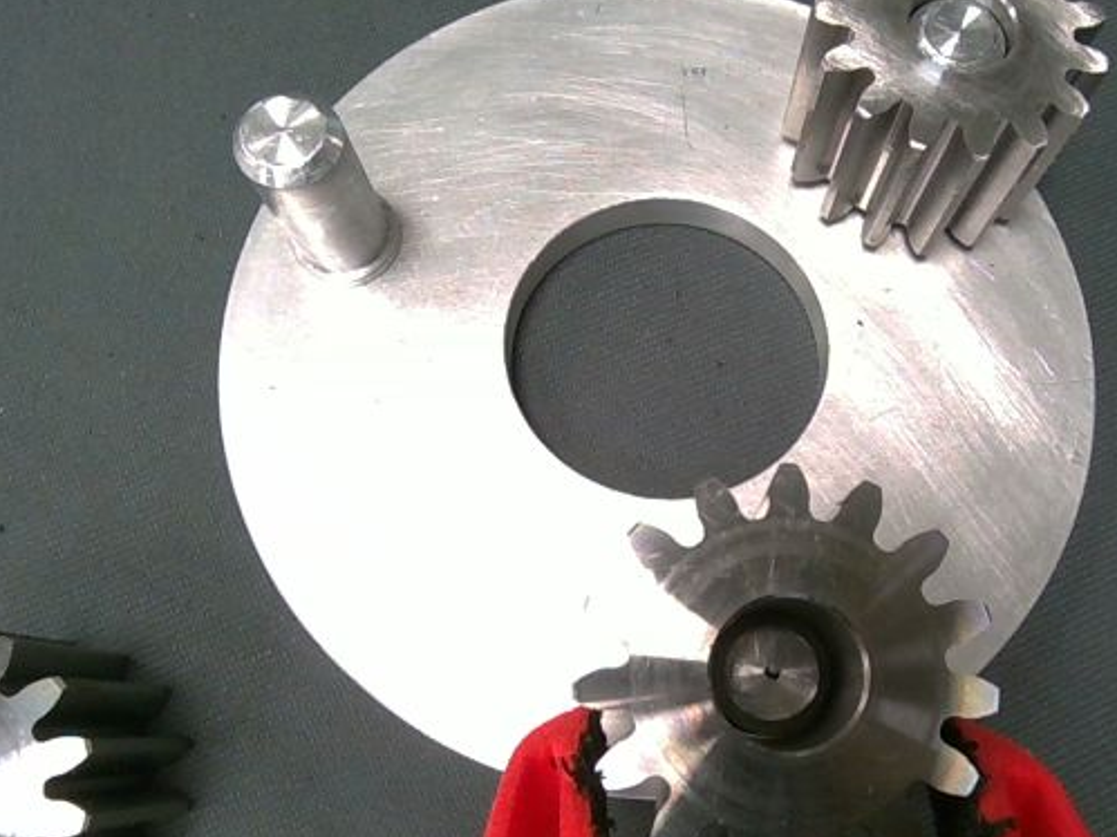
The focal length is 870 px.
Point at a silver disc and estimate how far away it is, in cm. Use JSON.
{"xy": [439, 551], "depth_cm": 12.8}
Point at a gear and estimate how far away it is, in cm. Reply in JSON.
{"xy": [936, 99], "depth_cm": 11.8}
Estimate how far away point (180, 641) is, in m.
0.129
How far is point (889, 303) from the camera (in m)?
0.140
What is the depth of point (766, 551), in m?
0.085
